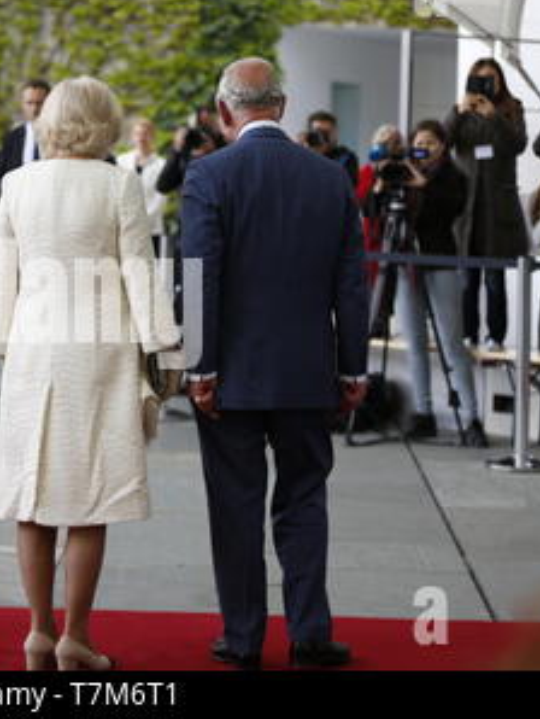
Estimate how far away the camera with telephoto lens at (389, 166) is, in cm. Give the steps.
Edge pixels: (389, 145), (389, 186)
Actual size: about 23.2 cm
Apparent size = 186 - 145 = 41 px
Focal length: about 1660 px
Depth = focal length * actual size / apparent size = 1660 * 23.2 / 41 = 939.3 cm
